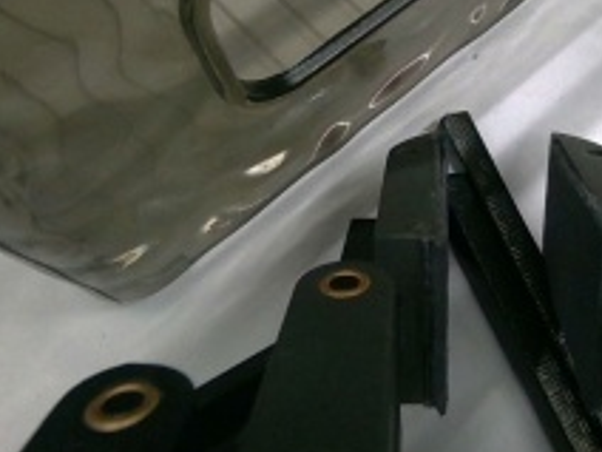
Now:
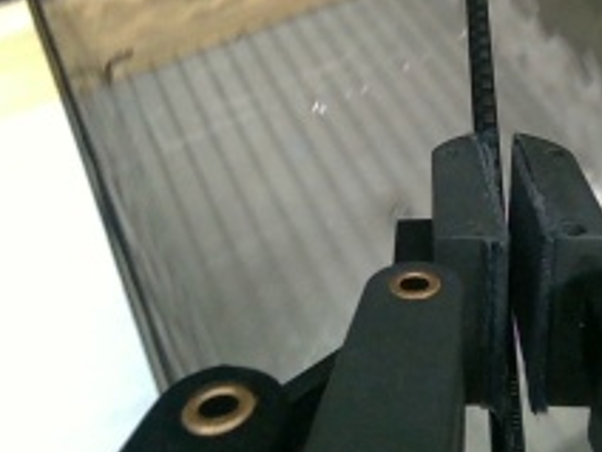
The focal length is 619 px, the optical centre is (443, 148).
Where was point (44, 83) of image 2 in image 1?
out of view
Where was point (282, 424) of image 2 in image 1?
on the gripper
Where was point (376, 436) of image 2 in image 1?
on the gripper
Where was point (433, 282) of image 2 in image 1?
on the gripper
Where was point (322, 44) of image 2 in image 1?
out of view
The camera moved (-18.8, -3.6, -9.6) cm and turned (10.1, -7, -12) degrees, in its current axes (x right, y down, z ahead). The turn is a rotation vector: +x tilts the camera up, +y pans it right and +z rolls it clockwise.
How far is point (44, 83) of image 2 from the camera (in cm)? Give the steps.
Match in image 1: out of view, so can't triangulate
Depth by eye: about 25.1 cm
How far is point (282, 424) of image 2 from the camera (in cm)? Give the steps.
Match in image 1: it moves with the camera, so can't triangulate
Depth by eye: about 5.5 cm
